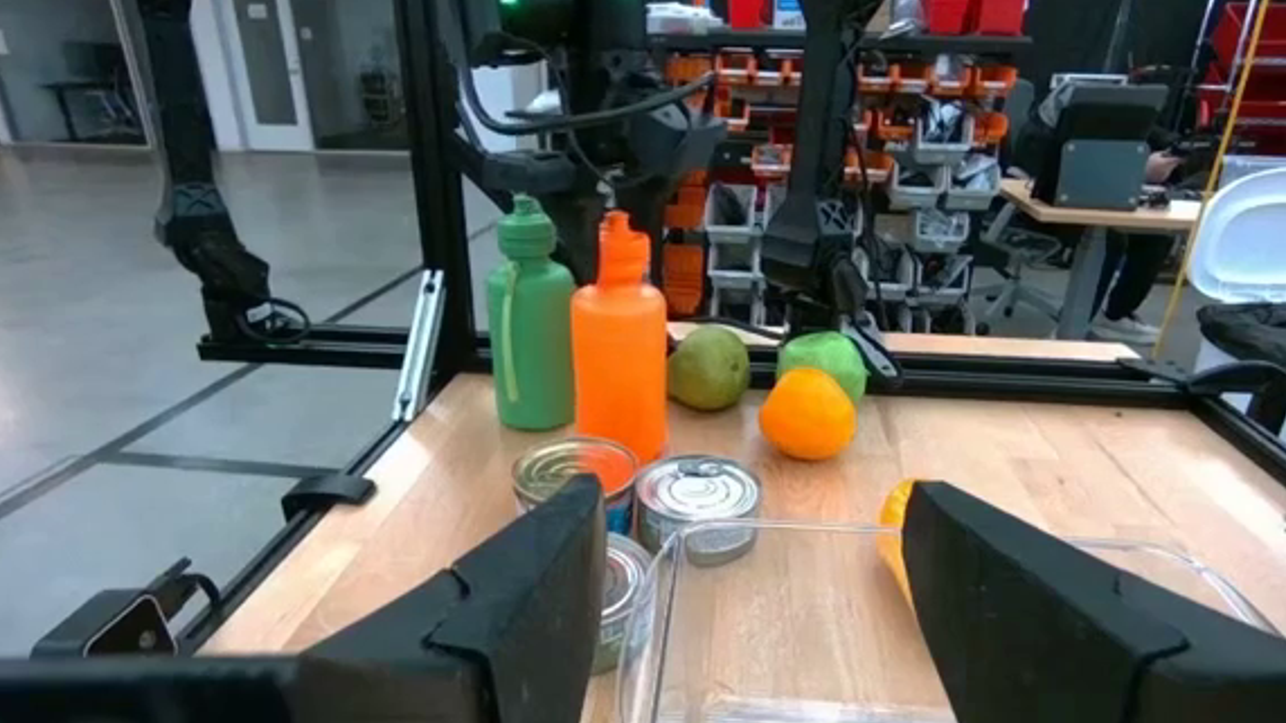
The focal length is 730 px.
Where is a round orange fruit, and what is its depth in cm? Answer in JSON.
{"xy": [805, 415], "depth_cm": 56.8}
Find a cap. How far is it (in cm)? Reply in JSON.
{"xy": [620, 239], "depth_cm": 51.1}
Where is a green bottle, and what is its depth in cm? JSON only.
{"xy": [530, 284], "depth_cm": 57.7}
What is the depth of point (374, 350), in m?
0.746
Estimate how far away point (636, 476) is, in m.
0.488
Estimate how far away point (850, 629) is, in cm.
41.7
